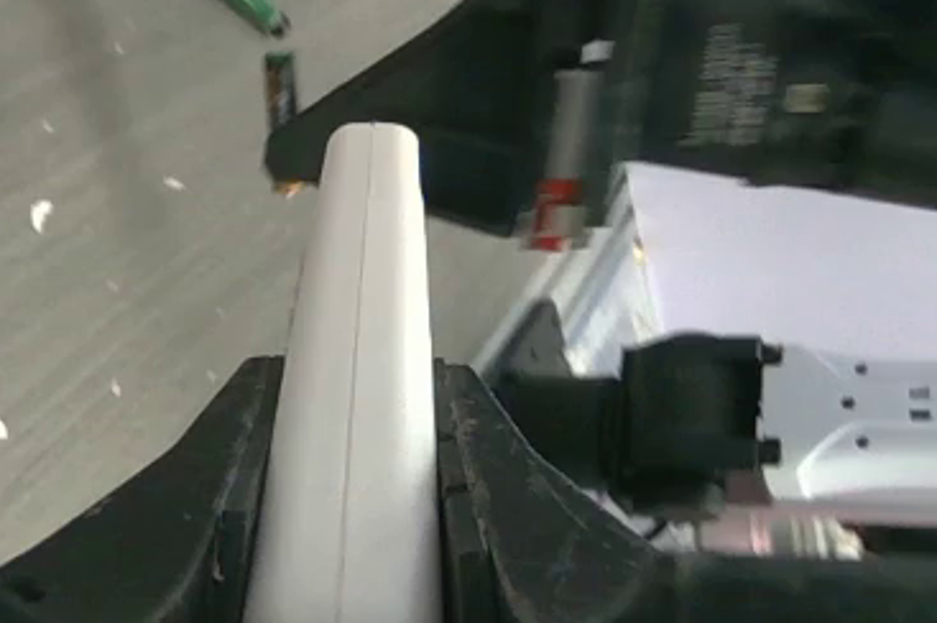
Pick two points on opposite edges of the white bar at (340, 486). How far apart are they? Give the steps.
True size ≈ 1.5 cm
Edges: (266, 486), (435, 486)
Size in the image = 435 - 266 = 169 px
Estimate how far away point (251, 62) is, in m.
0.44
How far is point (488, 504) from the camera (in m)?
0.09
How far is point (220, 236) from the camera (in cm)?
41.2
